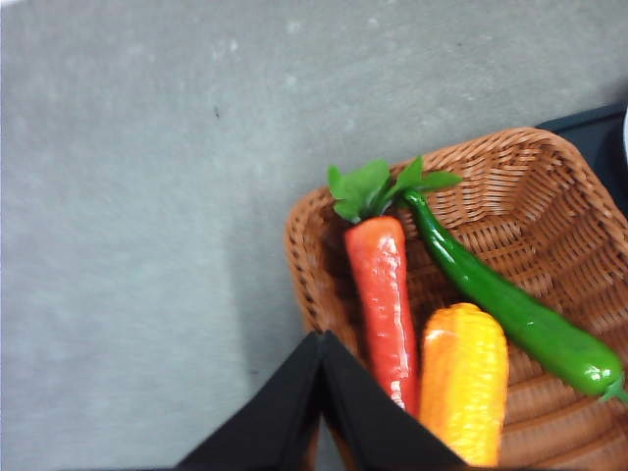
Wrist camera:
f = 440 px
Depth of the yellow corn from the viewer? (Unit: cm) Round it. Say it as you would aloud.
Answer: Twenty-four centimetres
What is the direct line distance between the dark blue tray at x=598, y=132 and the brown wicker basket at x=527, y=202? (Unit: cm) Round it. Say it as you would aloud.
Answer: Ten centimetres
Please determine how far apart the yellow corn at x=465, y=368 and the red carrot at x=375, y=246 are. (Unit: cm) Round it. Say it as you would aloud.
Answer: Eight centimetres
